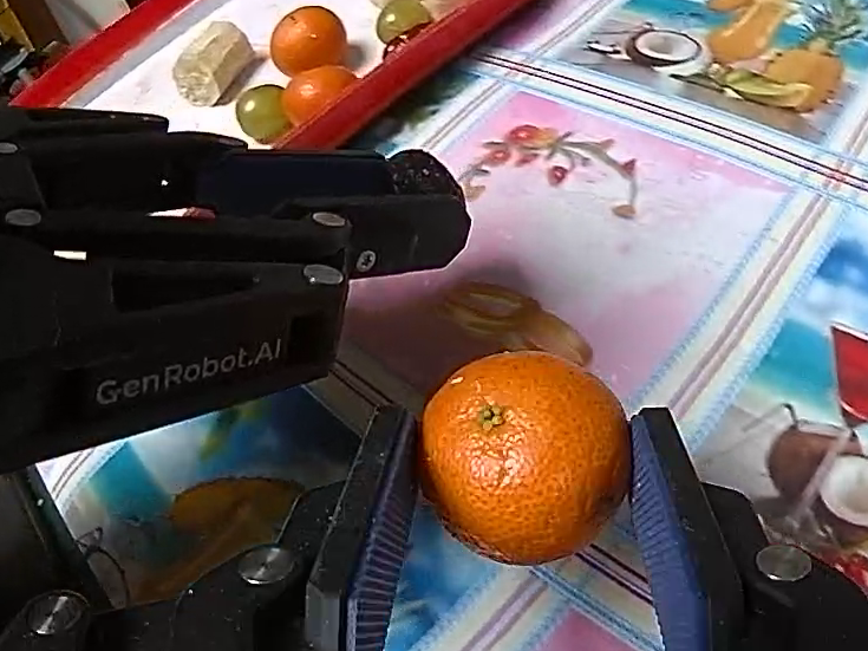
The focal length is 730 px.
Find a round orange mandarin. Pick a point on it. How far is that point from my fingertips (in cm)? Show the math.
Where the fingertips would meet: at (523, 440), depth ≈ 12.9 cm
Round orange mandarin: at (526, 459), depth ≈ 10.7 cm
Forward = object depth − fingertip depth = 10.7 − 12.9 = -2.2 cm
Right of the fingertips ≈ 0.0 cm
Down from the fingertips ≈ -0.3 cm
Distance = √(forward² + right² + down²) = √((-2.2)² + 0.0² + (-0.3)²) = 2.2 cm
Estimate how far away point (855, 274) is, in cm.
20.3
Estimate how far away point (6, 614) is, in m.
0.169
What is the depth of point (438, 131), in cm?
29.5
